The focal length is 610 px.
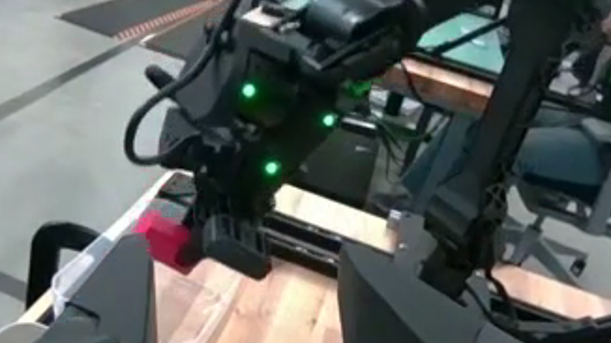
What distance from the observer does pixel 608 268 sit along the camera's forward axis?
270.8cm

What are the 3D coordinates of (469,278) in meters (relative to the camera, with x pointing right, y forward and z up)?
(0.195, 0.759, -0.129)

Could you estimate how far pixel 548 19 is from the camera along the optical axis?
543 mm

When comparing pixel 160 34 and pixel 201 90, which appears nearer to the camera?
pixel 201 90

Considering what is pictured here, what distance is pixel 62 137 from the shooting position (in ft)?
8.38

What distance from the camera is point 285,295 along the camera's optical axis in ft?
2.37

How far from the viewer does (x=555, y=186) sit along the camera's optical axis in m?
1.70

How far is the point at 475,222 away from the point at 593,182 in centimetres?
108.8

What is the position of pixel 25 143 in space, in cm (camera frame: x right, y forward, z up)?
(-118.2, 244.6, 11.9)

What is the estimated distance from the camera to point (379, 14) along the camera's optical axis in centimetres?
46.4

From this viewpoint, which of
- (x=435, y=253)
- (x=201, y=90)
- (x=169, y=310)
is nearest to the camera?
(x=201, y=90)

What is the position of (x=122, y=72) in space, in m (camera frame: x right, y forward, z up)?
(-1.021, 3.292, 0.553)

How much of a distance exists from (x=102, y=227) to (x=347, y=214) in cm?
144.2

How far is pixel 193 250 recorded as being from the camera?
0.52 meters

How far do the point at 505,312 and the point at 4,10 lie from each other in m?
3.78

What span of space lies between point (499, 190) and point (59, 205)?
1.83 meters

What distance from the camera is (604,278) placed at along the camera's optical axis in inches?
103.67

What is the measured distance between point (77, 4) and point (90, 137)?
1.87m

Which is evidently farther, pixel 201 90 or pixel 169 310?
pixel 169 310

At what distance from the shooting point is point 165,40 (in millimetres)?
3856

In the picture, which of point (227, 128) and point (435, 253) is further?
point (435, 253)

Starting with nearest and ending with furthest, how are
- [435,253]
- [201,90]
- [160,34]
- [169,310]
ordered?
[201,90]
[169,310]
[435,253]
[160,34]

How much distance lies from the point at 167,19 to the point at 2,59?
1.30 m
